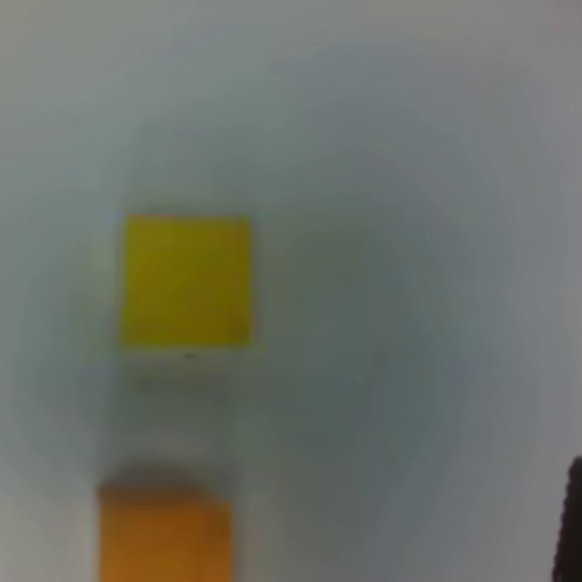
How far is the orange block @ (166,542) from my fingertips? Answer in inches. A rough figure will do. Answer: 6
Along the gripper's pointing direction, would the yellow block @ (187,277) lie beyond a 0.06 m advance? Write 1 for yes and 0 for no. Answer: 1
